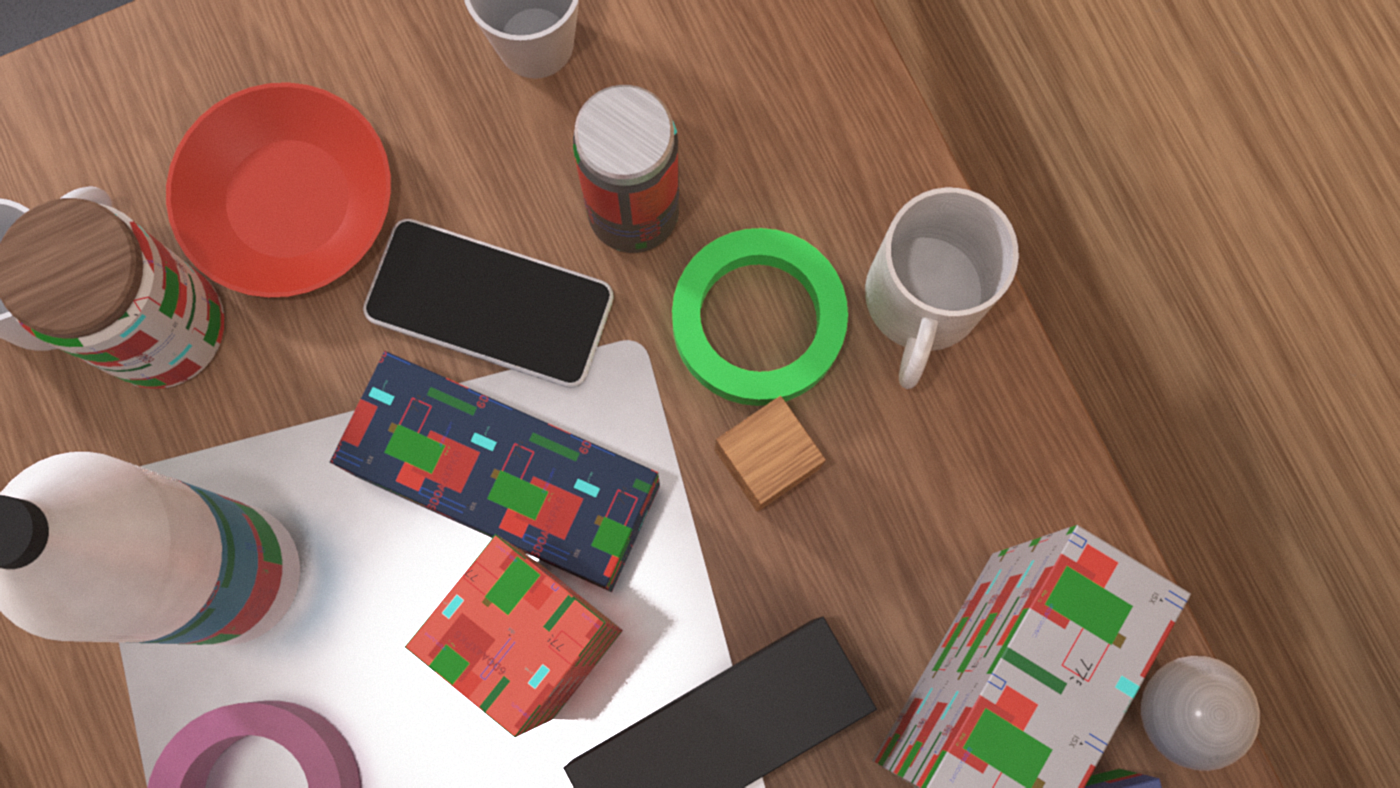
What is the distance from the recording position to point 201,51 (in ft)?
3.17

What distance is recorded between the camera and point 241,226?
0.94m

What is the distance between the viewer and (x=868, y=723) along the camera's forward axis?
0.89 m

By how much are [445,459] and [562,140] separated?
241mm

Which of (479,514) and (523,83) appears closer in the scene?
(479,514)

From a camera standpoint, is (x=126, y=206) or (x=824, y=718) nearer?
(x=824, y=718)

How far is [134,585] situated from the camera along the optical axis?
0.66 meters

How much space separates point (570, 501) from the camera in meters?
0.84

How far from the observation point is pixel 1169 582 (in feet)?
2.33

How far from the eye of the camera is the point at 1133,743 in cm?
89.1

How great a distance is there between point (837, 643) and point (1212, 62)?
37.4 cm

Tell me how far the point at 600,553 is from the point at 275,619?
21.4 centimetres

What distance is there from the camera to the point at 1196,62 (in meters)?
0.77

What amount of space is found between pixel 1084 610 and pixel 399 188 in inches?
20.28

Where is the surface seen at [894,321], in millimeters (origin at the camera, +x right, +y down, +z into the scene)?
(120, -45, 897)

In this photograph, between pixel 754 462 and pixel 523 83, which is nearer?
pixel 754 462

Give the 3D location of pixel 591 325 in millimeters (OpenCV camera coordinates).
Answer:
(-69, -44, 926)
